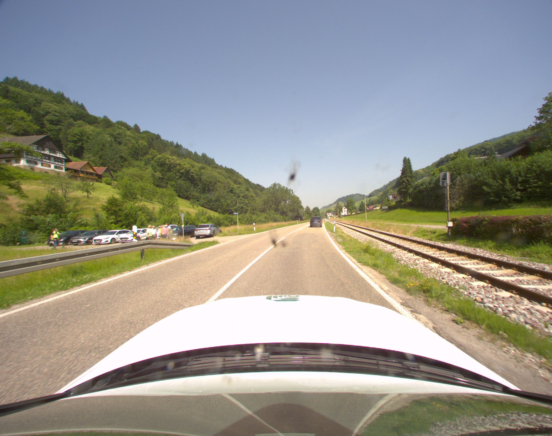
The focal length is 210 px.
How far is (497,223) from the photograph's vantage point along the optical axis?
9.88 m

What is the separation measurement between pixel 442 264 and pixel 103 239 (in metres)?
28.3

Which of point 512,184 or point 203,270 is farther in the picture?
point 512,184

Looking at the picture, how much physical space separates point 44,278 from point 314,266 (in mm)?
9041

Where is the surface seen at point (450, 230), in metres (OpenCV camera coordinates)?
(10.80, 0.85, 13.09)

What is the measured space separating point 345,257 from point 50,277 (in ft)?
34.0

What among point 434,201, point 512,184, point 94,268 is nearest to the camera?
point 94,268

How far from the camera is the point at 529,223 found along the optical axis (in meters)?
8.26

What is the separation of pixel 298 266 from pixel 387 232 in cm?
1584

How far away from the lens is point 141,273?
19.7 ft

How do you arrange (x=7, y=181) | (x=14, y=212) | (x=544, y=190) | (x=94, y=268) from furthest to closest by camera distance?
(x=14, y=212) > (x=544, y=190) > (x=7, y=181) > (x=94, y=268)

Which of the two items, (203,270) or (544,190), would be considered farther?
(544,190)

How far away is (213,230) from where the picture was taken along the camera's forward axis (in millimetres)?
21807

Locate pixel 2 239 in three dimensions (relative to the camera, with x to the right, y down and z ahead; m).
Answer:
(-32.73, 2.68, 24.34)

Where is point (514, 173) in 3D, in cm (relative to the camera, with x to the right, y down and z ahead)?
(4188, -764, 3685)

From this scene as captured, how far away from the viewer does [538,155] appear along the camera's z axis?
35.6m

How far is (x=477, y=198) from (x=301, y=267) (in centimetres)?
5532

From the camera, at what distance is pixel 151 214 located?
4959 centimetres

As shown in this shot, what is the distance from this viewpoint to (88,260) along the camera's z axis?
5562mm

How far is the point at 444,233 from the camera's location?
46.8ft

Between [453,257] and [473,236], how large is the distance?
18.7ft

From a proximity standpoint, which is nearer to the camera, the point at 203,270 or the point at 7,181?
the point at 203,270

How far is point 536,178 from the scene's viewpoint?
118 feet
